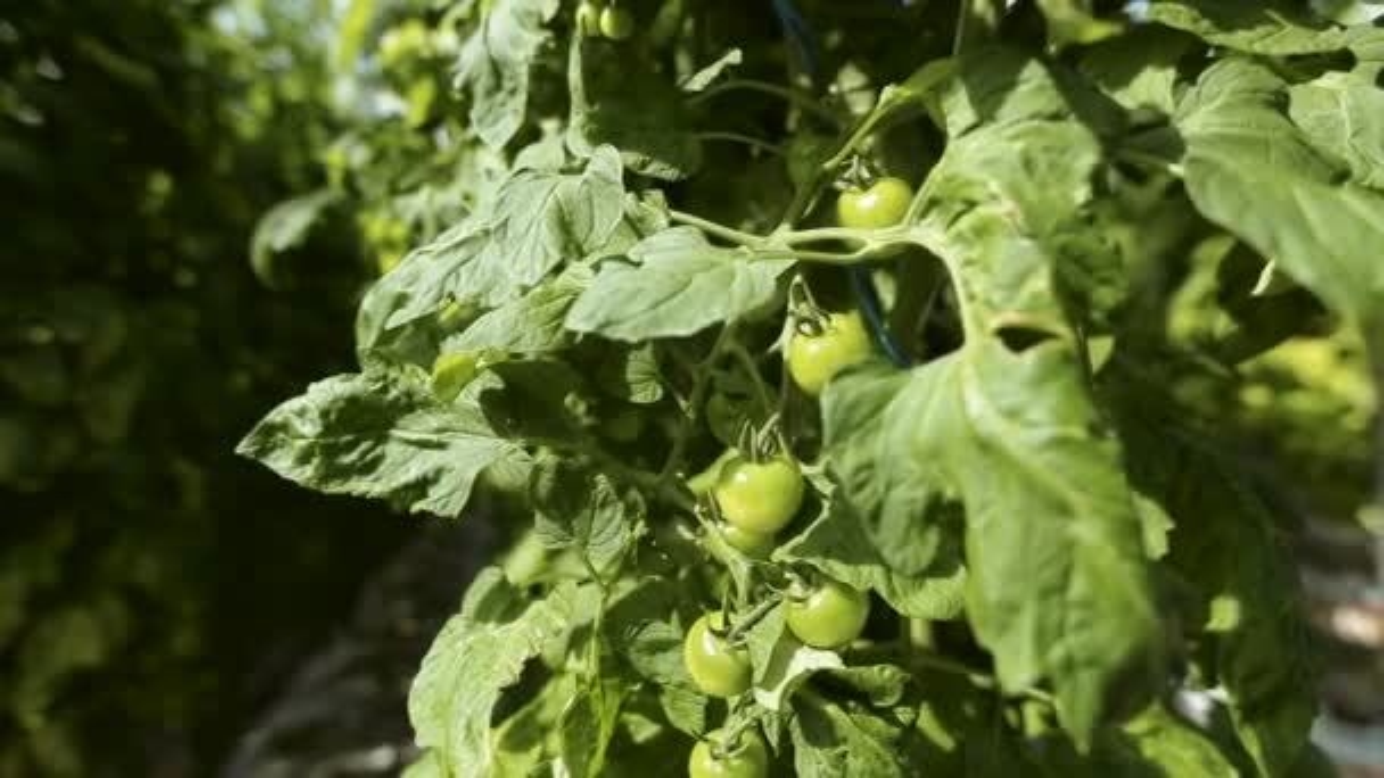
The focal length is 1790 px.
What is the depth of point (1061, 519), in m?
0.524
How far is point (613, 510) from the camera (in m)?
0.708
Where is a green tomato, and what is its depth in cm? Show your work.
Position in the image: (829, 615)
Edge pixels: (788, 626), (868, 603)
Apparent size = sqrt((868 - 788)^2 + (626 - 603)^2) = 83 px
Physical size ≈ 3.1 cm
Depth = focal length * physical size / apparent size = 1790 * 3.1 / 83 = 66.9 cm
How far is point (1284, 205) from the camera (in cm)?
58.3
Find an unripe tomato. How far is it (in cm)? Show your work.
Position in the image: (827, 351)
Edge pixels: (793, 378), (863, 324)
Apparent size = sqrt((863 - 793)^2 + (378 - 324)^2) = 88 px
Physical size ≈ 3.3 cm
Depth = focal length * physical size / apparent size = 1790 * 3.3 / 88 = 67.1 cm
